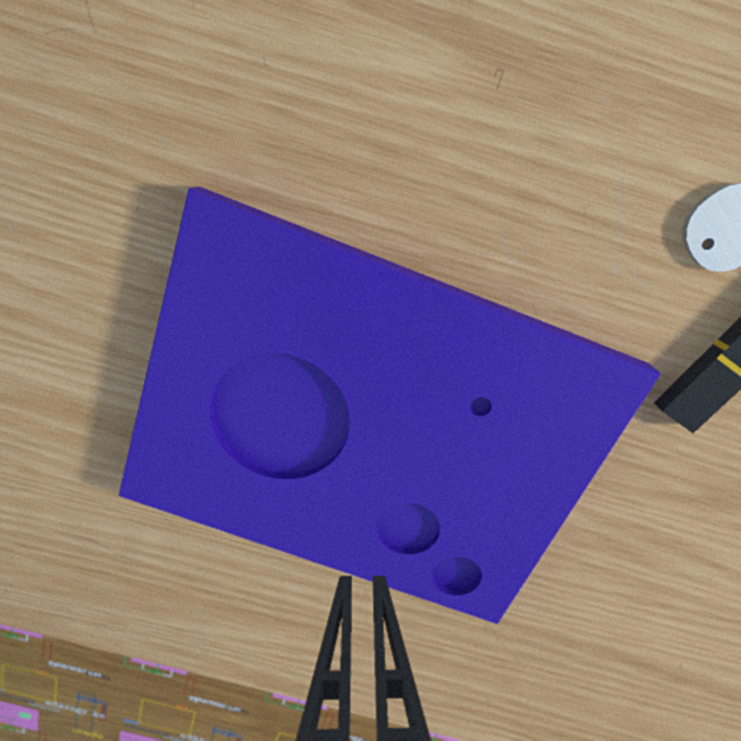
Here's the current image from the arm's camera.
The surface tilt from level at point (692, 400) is 0 degrees.
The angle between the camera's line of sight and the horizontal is 68 degrees.
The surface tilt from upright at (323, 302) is 90 degrees.
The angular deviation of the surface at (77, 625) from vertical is 90 degrees.
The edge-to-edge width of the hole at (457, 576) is 2 cm.
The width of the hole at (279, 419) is 5 cm.
